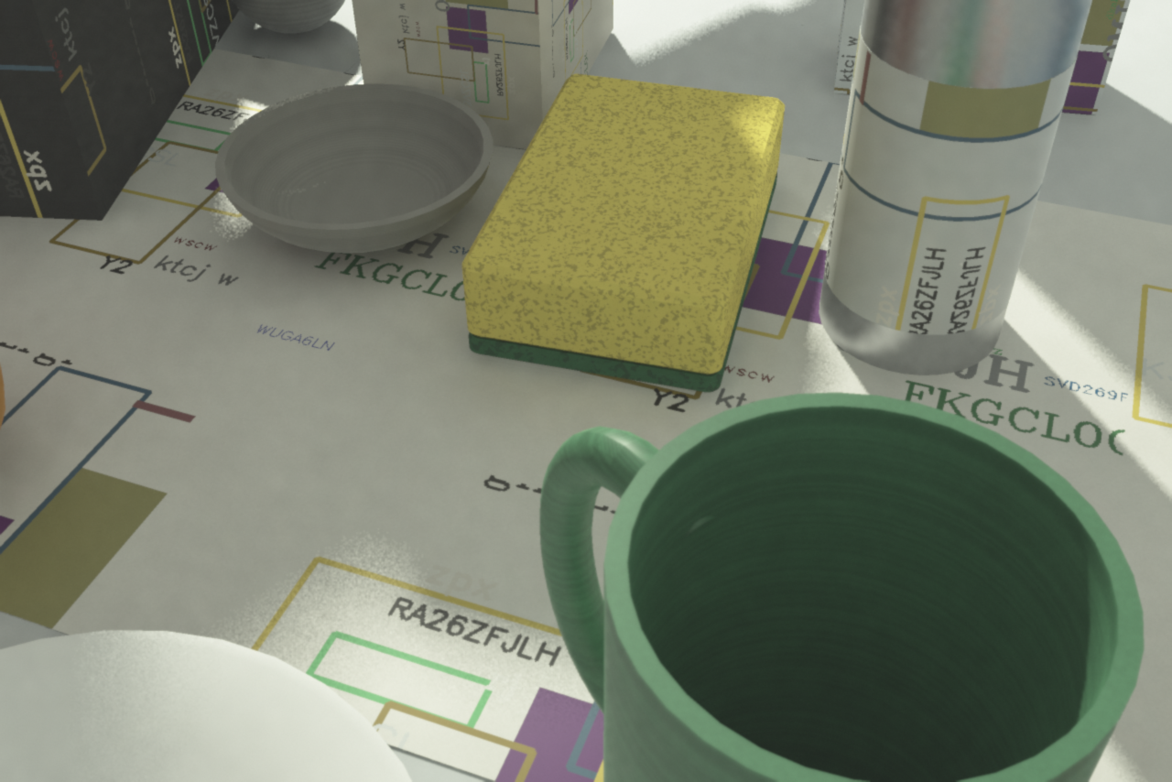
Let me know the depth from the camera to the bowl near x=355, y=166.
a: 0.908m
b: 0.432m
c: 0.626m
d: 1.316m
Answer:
b
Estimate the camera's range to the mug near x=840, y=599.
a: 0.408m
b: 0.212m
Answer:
b
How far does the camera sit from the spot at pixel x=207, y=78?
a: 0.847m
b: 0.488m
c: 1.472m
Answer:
b
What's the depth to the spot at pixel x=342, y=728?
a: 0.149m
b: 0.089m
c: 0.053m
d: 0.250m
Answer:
d
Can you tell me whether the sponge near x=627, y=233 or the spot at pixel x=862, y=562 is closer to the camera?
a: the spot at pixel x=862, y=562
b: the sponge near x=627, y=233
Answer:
a
